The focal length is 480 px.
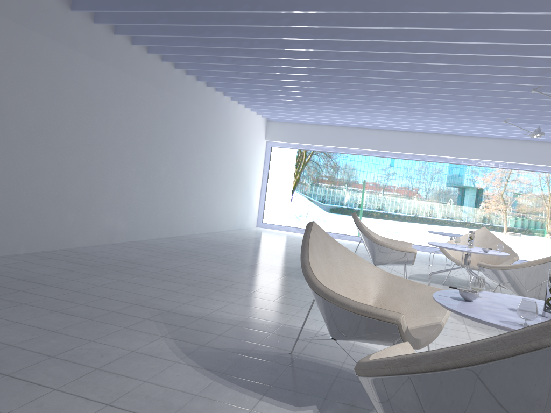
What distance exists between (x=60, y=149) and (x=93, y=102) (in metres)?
0.71

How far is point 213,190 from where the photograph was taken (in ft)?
28.2

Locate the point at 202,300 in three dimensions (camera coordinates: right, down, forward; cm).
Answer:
(-56, 72, 363)

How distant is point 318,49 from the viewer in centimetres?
512

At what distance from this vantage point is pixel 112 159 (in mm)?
5747

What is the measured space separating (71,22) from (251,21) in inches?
72.9

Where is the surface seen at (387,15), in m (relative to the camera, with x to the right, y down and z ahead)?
(0.99, -1.69, 4.23)

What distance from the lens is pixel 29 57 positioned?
4.41 meters

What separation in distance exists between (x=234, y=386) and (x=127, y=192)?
4.42m

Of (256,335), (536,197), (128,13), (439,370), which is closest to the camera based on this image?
(439,370)

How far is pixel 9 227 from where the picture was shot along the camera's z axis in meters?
4.44

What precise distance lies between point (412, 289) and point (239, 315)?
1.25 metres

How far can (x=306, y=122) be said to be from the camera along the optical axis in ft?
34.6

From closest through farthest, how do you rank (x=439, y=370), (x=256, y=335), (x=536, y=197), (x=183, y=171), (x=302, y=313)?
(x=439, y=370) → (x=256, y=335) → (x=302, y=313) → (x=183, y=171) → (x=536, y=197)

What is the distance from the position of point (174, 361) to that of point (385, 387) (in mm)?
1586

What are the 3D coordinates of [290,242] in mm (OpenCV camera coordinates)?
(265, 650, 8541)

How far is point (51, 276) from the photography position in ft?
12.6

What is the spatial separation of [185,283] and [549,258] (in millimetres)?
3059

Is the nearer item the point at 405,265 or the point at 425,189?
the point at 405,265

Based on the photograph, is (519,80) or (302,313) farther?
(519,80)

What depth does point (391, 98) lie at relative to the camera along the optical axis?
7283mm

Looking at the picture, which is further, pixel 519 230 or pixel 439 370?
pixel 519 230

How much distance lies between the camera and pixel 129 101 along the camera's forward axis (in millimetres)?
5926
